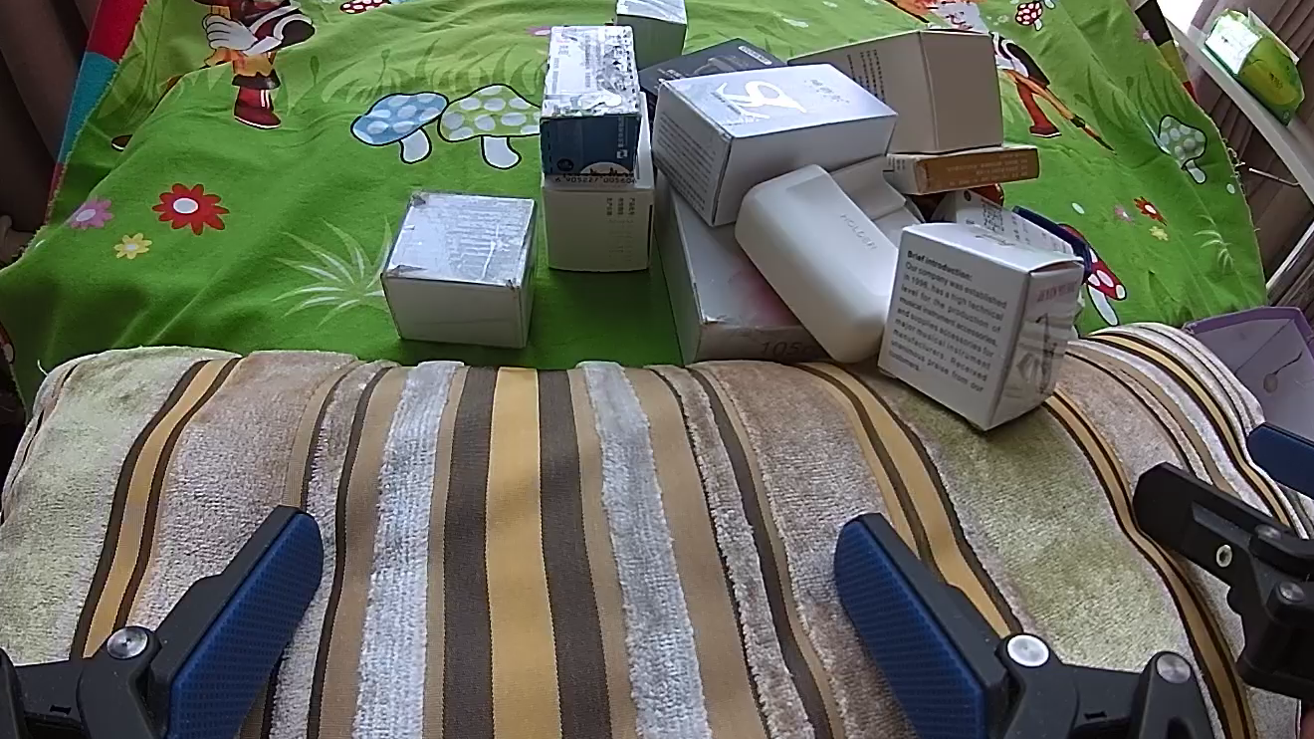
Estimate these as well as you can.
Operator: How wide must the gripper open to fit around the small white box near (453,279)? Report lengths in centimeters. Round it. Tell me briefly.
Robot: The small white box near (453,279) is roughly 5 cm across.
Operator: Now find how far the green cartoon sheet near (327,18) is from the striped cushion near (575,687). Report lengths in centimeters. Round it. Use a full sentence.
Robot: As the crow flies, the striped cushion near (575,687) to the green cartoon sheet near (327,18) is 44 cm.
